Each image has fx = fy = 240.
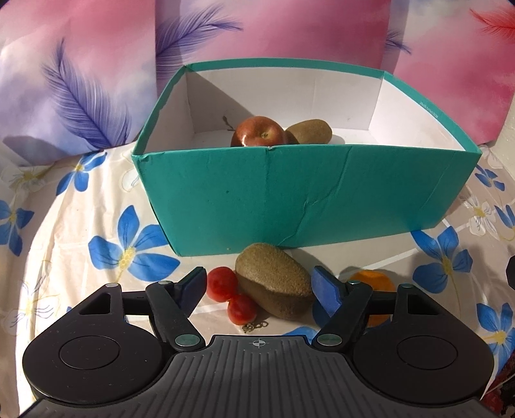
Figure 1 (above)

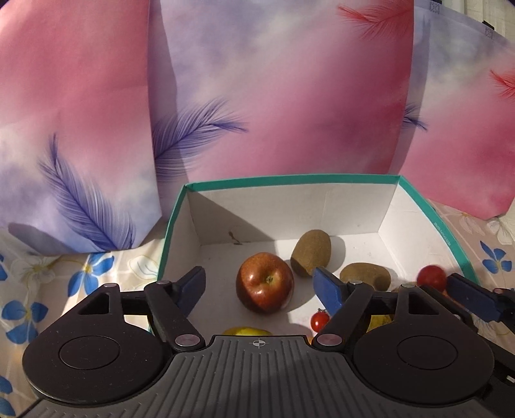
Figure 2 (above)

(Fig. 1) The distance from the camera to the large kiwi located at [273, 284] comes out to 6.0 in.
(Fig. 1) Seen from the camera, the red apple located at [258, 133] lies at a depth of 9.4 in.
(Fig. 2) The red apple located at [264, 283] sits 9.4 in from the camera.
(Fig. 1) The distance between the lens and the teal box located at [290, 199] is 6.2 in.
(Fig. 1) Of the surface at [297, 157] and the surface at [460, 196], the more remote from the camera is the surface at [460, 196].
